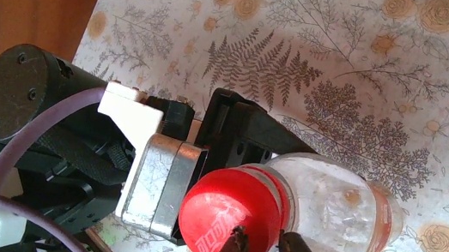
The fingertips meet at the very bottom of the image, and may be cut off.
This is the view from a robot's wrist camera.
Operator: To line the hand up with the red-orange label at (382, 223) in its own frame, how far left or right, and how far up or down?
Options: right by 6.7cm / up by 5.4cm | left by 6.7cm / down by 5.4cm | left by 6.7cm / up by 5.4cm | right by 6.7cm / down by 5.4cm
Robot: right by 6.7cm / down by 5.4cm
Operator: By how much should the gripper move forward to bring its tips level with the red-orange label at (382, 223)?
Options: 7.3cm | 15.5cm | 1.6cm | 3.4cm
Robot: 7.3cm
